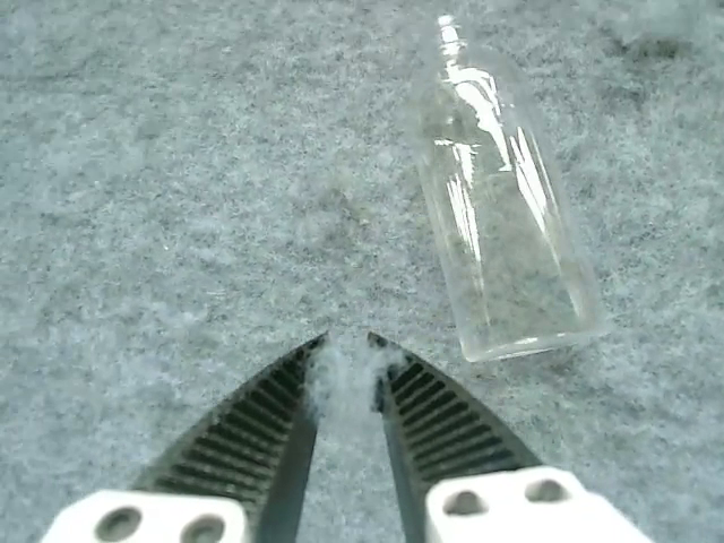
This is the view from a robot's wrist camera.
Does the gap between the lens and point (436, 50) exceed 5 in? yes
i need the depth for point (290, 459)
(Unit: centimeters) I'd estimate 9.8 cm.
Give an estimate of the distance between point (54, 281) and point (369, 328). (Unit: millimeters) Somewhere around 118 mm.
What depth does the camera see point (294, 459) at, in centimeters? About 10.2 cm from the camera.
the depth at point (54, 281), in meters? Roughly 0.190 m.
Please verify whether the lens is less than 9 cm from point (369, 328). no
